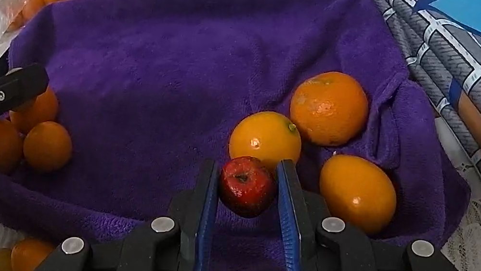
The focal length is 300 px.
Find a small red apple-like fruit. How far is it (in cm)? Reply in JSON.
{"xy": [247, 185], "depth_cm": 10.5}
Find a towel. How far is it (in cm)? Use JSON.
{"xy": [194, 64], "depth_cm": 21.6}
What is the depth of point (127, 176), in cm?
15.4
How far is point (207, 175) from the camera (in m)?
0.104
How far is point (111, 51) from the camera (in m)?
0.242
